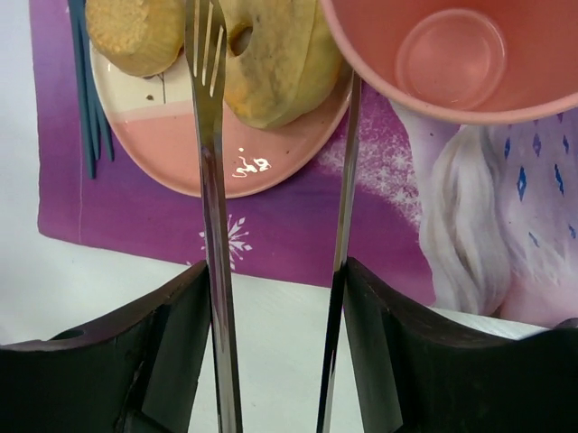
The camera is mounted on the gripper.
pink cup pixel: x=452, y=54
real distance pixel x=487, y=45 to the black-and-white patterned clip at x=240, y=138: not in the image
